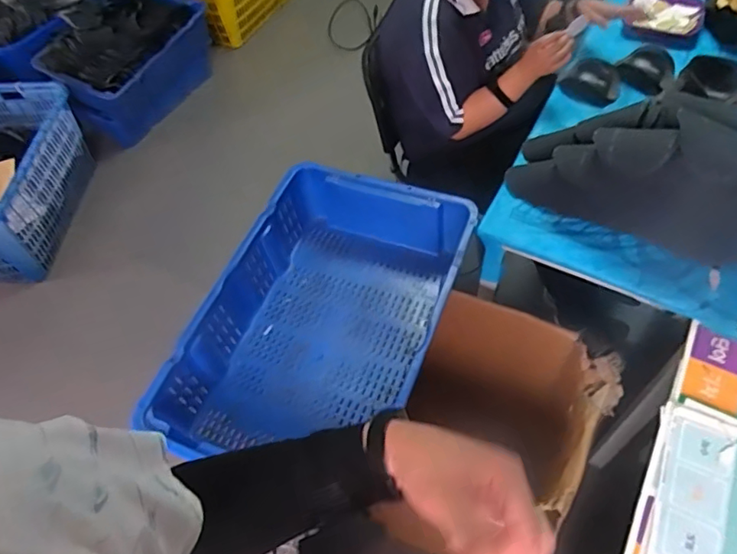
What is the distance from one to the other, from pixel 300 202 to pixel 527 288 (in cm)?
97.7

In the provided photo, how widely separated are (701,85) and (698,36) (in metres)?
0.22

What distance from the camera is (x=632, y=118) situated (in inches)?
41.46

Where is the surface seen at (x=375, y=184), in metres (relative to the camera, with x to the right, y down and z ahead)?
(0.016, -0.207, 1.242)

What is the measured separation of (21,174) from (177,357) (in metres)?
1.43

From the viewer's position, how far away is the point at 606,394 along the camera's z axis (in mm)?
1113

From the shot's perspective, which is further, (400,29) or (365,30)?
(365,30)

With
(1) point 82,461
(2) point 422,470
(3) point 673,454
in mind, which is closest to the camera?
(1) point 82,461

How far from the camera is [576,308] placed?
1878 mm

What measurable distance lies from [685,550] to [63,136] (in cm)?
245.6

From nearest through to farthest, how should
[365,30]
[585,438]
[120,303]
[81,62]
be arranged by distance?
[585,438] < [365,30] < [120,303] < [81,62]

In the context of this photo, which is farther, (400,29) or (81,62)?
(81,62)

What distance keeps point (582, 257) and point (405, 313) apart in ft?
1.25

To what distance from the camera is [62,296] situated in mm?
2175

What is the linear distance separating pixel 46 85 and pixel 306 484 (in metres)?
2.55

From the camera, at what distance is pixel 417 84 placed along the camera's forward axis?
4.571ft

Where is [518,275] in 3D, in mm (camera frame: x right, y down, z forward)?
(522, -4, 1922)

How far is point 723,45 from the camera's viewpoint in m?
1.47

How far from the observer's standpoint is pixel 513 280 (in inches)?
76.17

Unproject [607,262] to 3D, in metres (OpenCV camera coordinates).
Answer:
(0.465, -0.029, 1.077)

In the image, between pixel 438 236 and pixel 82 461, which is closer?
pixel 82 461

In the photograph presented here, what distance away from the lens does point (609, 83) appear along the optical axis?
135.2 cm

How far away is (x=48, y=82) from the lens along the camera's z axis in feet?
7.80
